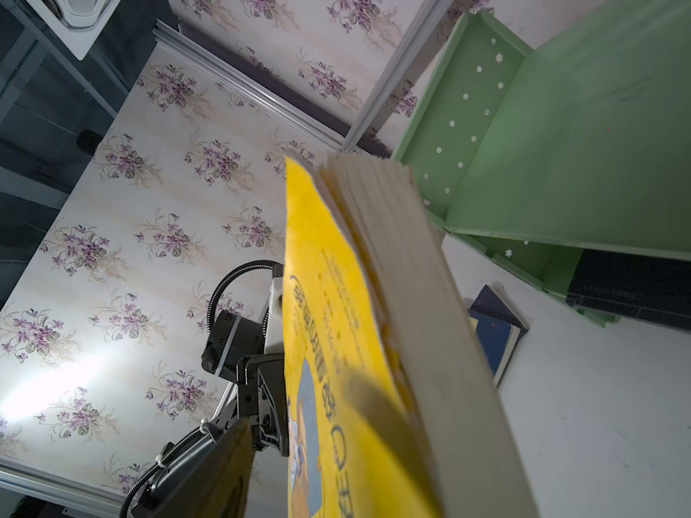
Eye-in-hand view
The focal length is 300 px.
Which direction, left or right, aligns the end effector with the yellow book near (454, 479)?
Right.
